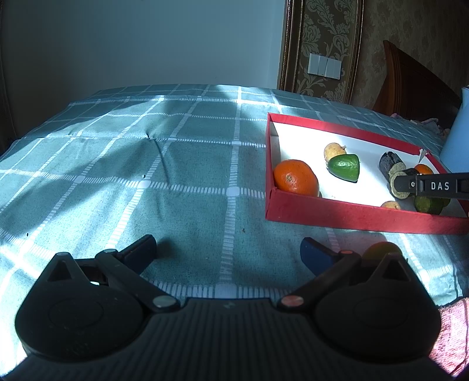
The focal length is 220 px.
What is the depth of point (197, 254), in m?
0.150
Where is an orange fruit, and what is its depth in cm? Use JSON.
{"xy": [293, 175], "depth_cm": 16.5}
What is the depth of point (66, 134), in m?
0.306
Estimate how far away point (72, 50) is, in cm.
57.2
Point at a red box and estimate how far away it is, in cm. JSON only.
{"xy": [284, 207], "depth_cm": 16.7}
